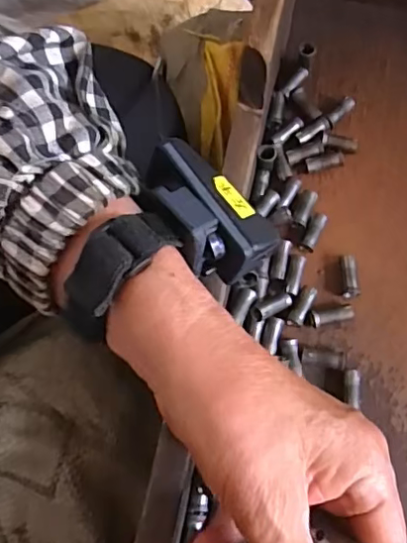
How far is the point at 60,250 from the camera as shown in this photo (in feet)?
0.786

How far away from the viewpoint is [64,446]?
32.4cm

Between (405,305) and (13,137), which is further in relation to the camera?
(405,305)

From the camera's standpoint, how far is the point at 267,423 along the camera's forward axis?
0.204 m

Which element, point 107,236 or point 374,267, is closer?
point 107,236

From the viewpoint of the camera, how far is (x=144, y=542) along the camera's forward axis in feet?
0.869

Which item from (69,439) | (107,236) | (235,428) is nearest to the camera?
(235,428)

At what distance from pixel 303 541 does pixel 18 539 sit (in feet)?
0.598

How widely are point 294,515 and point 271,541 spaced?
11 millimetres

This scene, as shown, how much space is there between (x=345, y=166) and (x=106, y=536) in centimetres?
26.1

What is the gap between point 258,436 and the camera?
202 mm

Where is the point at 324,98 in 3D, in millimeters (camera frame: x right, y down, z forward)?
(84, -121, 376)

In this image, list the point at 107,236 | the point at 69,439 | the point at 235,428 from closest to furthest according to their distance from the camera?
1. the point at 235,428
2. the point at 107,236
3. the point at 69,439

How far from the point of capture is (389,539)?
21.6 centimetres

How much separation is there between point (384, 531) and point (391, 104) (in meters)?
0.274

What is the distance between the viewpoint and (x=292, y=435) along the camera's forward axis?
0.675ft

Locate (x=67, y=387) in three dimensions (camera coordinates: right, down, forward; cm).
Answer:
(-7.6, 6.5, 33.9)

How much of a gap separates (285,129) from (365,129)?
58 millimetres

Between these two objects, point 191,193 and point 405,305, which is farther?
point 405,305

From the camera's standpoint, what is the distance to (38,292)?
258 mm

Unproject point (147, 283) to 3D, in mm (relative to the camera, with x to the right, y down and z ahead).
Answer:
(-21, 4, 226)

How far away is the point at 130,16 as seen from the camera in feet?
1.902

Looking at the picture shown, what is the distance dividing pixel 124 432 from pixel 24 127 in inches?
7.10
